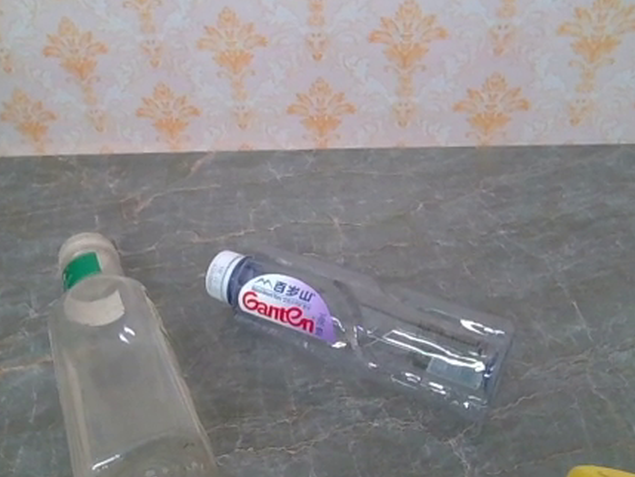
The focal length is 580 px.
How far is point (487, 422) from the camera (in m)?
0.311
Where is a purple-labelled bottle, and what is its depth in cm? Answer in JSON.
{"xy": [431, 347], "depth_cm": 29.1}
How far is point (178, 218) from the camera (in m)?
0.474
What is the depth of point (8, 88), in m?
0.541
